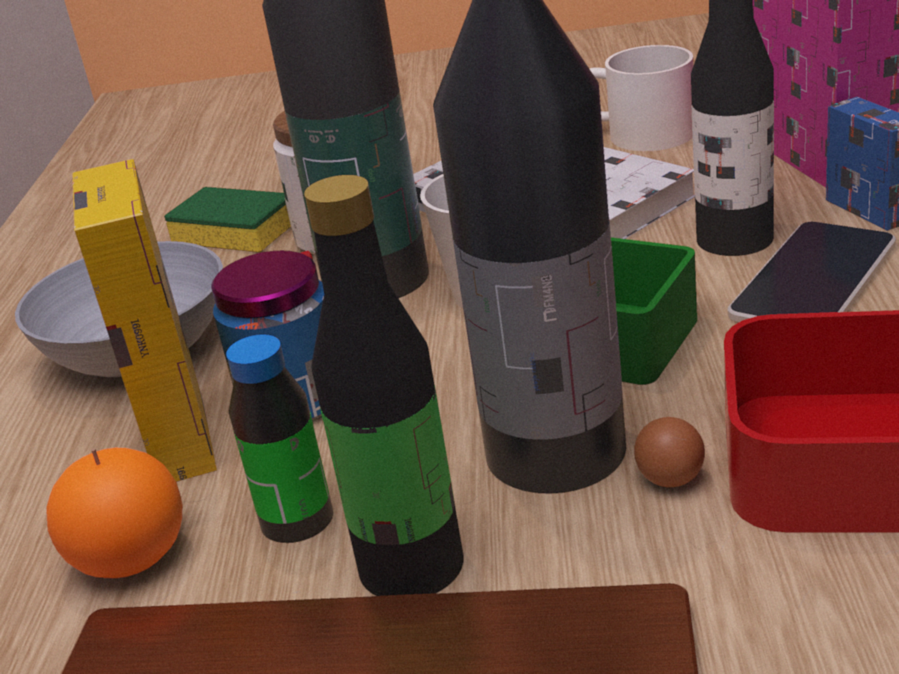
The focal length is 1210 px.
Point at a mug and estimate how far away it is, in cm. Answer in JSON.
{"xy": [649, 96], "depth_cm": 110.7}
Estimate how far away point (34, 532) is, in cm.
75.1
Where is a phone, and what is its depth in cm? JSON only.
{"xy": [814, 272], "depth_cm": 88.1}
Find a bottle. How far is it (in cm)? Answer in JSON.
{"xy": [379, 406], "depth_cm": 58.8}
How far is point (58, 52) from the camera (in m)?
2.91
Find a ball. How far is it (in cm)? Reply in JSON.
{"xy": [669, 451], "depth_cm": 68.1}
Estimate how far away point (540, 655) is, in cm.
58.9
